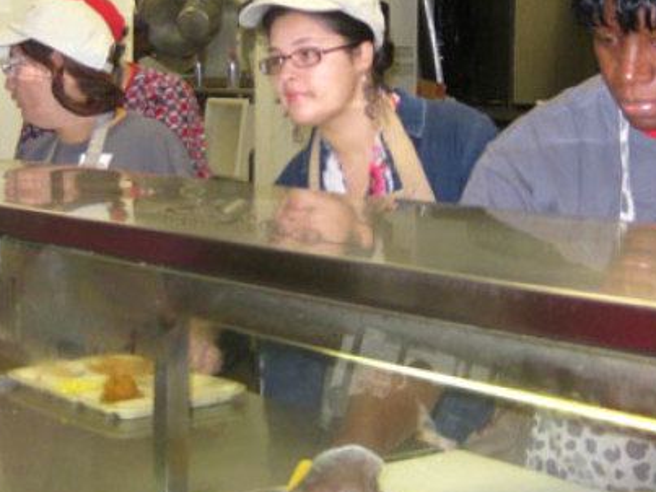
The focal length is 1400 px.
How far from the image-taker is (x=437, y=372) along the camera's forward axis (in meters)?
1.20

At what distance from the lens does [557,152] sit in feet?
6.71

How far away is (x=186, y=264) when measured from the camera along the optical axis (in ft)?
4.36

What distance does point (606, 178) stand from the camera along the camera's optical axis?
203cm

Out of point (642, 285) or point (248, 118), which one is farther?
point (248, 118)

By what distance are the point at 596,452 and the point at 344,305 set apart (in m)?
0.24

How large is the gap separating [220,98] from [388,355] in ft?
24.8

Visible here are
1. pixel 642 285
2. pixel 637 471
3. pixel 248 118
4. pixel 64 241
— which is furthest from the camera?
pixel 248 118

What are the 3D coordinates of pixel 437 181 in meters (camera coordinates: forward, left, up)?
(2.79, -0.22, 0.13)

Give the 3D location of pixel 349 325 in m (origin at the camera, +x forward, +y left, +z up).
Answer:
(1.24, -0.02, -0.07)

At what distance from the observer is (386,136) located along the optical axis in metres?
2.76

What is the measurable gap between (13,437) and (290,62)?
1.11m

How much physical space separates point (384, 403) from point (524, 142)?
32.6 inches

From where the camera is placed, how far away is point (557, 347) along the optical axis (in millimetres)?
1035

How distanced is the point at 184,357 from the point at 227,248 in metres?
0.41

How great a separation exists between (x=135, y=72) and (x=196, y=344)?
8.58 feet

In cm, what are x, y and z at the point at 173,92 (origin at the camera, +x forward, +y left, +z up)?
(403, 45, 45)

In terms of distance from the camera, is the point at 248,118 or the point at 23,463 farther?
the point at 248,118

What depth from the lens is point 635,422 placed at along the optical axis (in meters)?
1.04

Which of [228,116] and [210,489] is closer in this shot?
[210,489]

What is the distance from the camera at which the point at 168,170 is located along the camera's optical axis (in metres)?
3.47

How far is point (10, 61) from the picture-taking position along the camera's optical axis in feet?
11.3

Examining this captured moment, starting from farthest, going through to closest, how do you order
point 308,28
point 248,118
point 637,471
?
1. point 248,118
2. point 308,28
3. point 637,471
